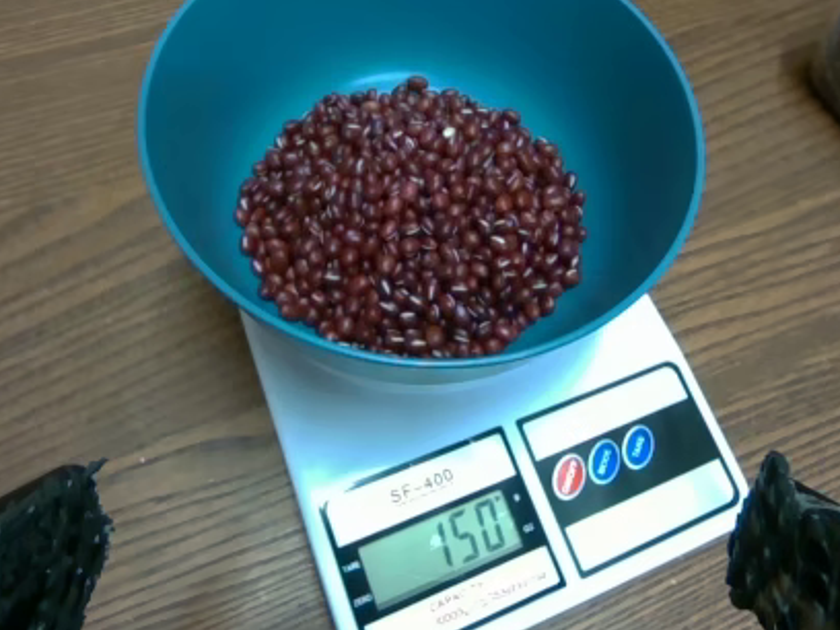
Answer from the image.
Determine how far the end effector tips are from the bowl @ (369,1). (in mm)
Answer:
Roughly 209 mm.
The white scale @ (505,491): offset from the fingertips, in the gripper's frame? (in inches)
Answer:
Go 1.0 in right, 3.8 in down and 4.0 in forward.
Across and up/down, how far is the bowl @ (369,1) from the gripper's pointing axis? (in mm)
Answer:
In gripper coordinates, pointing the fingers straight at the bowl @ (369,1) calls for a shift of 24 mm left and 53 mm up.
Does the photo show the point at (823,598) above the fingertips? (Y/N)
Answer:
N.
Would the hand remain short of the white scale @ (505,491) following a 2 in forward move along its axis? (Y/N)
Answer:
Y
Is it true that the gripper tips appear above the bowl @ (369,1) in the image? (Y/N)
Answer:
N.
